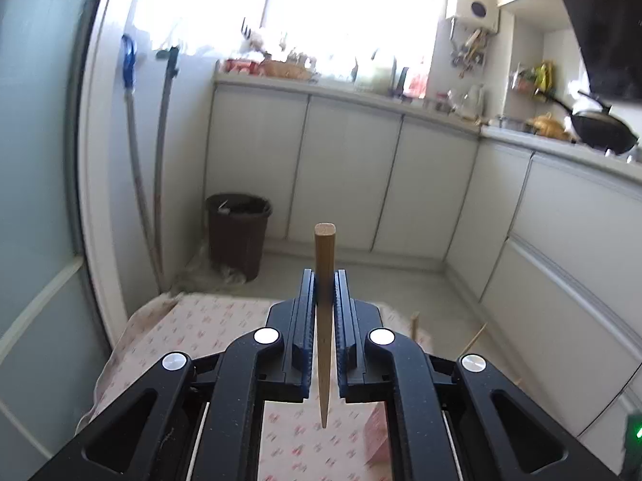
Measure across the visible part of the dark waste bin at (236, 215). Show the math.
True size ~ 21.0 cm
Edge pixels: (208, 229), (263, 240)
Size in the image = sqrt((263 - 208)**2 + (240 - 229)**2) = 56 px
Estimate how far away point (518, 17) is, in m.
1.237
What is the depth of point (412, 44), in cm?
166.9
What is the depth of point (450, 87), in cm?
165.8
